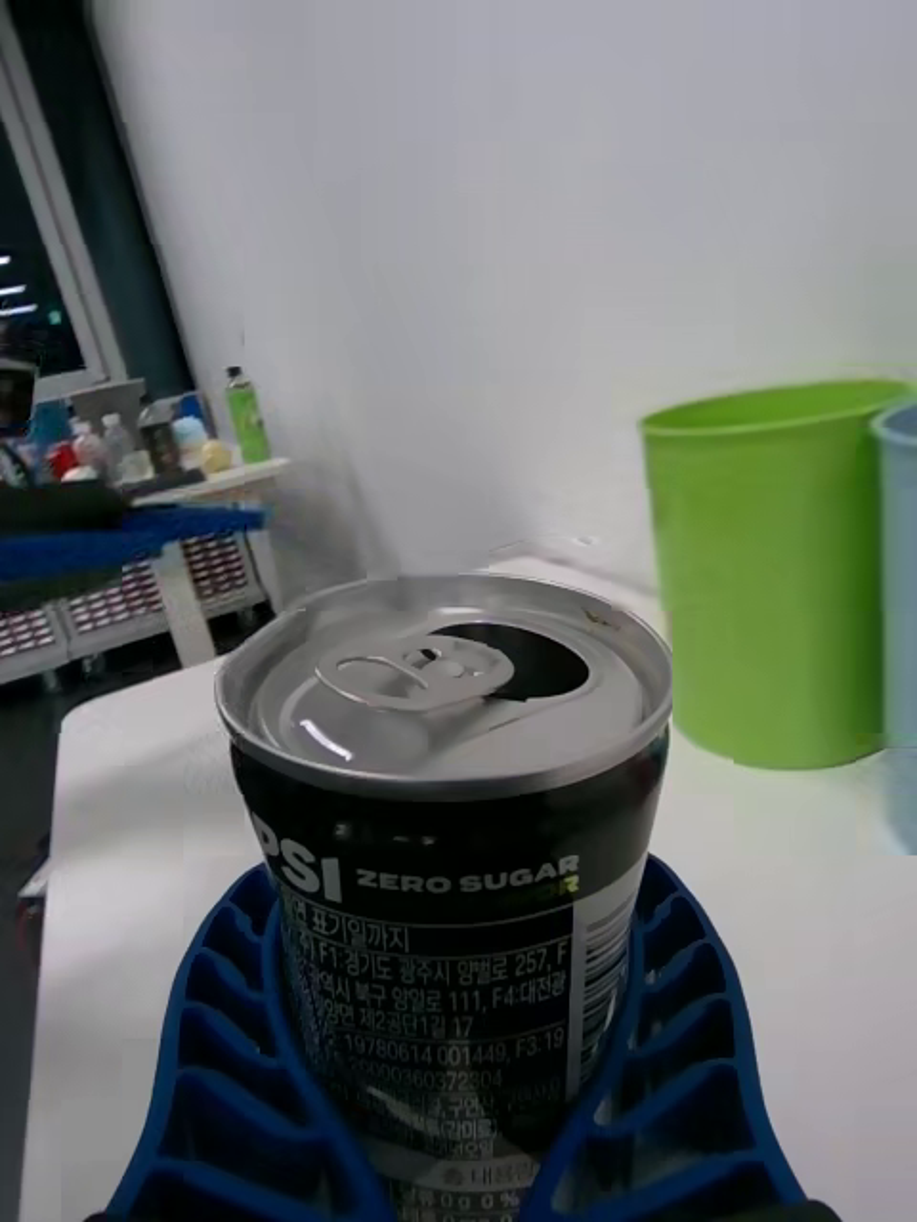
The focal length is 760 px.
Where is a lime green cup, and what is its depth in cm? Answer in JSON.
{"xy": [768, 537], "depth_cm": 42.2}
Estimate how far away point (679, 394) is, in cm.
67.0
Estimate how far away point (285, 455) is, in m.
2.17
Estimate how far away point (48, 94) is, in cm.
283.2
